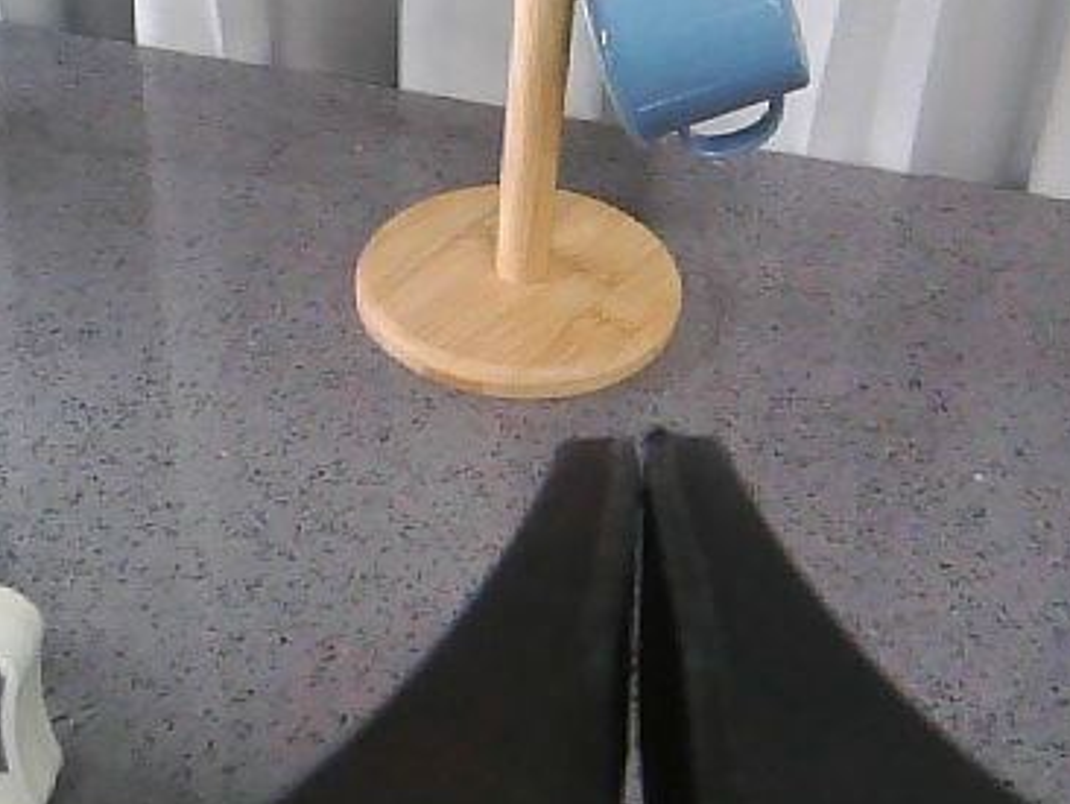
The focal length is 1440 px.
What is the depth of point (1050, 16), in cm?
66.6
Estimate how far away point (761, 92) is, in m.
0.51
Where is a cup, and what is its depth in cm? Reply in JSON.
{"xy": [691, 16], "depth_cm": 49.1}
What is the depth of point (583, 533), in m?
0.10
